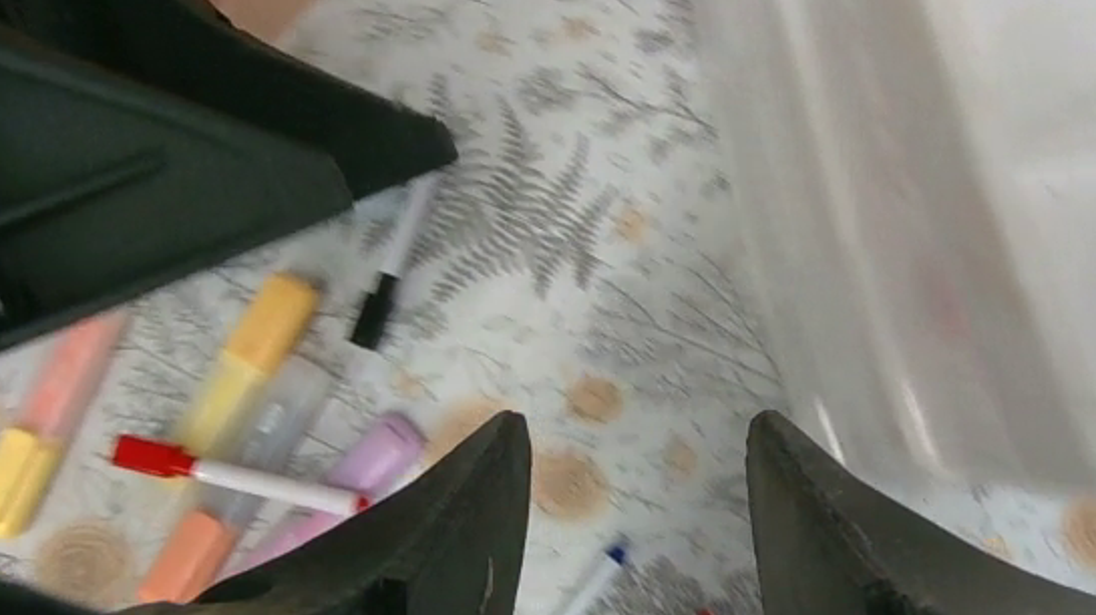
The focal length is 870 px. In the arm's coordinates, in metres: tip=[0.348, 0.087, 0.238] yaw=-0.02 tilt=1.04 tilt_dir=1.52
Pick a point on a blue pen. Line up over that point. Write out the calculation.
Blue pen: at (600, 579)
Where the gripper would land: (623, 454)
Error right in the image: about -0.010 m
Error up in the image: about -0.052 m
Image right, in the arm's axes = (cos(yaw), sin(yaw)) = (cos(-0.02), sin(-0.02)) = (1.000, -0.020)
Image up, in the arm's axes = (-sin(yaw), cos(yaw)) = (0.020, 1.000)
Move = error right * image right + error up * image up = -0.010 * (1.000, -0.020) + (-0.052) * (0.020, 1.000) = (-0.011, -0.052) m
New position = tip + move = (0.348, 0.087) + (-0.011, -0.052) = (0.337, 0.035) m
Distance to move = sqrt((-0.011)^2 + (-0.052)^2) = 0.053 m
Already lined up (within 0.02 m)? 0.053 >= 0.02, so no
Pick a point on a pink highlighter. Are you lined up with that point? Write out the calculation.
Pink highlighter: at (387, 449)
Where the gripper would land: (623, 454)
Error right in the image: about -0.098 m
Error up in the image: about 0.002 m
Image right, in the arm's axes = (cos(yaw), sin(yaw)) = (cos(-0.02), sin(-0.02)) = (1.000, -0.020)
Image up, in the arm's axes = (-sin(yaw), cos(yaw)) = (0.020, 1.000)
Move = error right * image right + error up * image up = -0.098 * (1.000, -0.020) + 0.002 * (0.020, 1.000) = (-0.098, 0.004) m
New position = tip + move = (0.348, 0.087) + (-0.098, 0.004) = (0.250, 0.091) m
Distance to move = sqrt((-0.098)^2 + 0.004^2) = 0.098 m
Lined up (within 0.02 m)? 0.098 >= 0.02, so no
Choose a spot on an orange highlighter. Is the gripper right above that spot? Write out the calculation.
Orange highlighter: at (9, 493)
Where the gripper would land: (623, 454)
Error right in the image: about -0.249 m
Error up in the image: about -0.015 m
Image right, in the arm's axes = (cos(yaw), sin(yaw)) = (cos(-0.02), sin(-0.02)) = (1.000, -0.020)
Image up, in the arm's axes = (-sin(yaw), cos(yaw)) = (0.020, 1.000)
Move = error right * image right + error up * image up = -0.249 * (1.000, -0.020) + (-0.015) * (0.020, 1.000) = (-0.249, -0.010) m
New position = tip + move = (0.348, 0.087) + (-0.249, -0.010) = (0.099, 0.077) m
Distance to move = sqrt((-0.249)^2 + (-0.010)^2) = 0.249 m
Lined up (within 0.02 m)? 0.249 >= 0.02, so no
